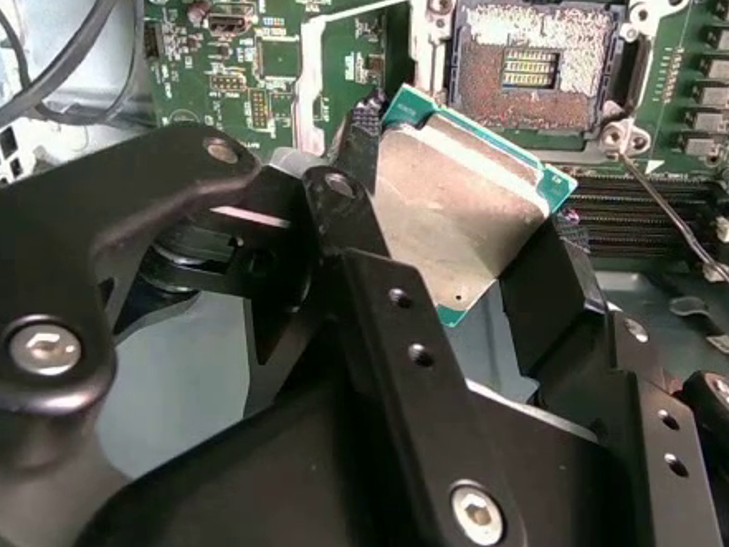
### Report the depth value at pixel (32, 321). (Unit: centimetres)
6.8 centimetres

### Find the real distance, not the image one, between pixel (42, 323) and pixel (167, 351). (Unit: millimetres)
184 millimetres

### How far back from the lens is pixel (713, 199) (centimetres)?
25.6 centimetres

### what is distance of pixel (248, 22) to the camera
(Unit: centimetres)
22.8 centimetres

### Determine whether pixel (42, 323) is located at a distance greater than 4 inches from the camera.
No

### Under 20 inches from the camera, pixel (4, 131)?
Yes

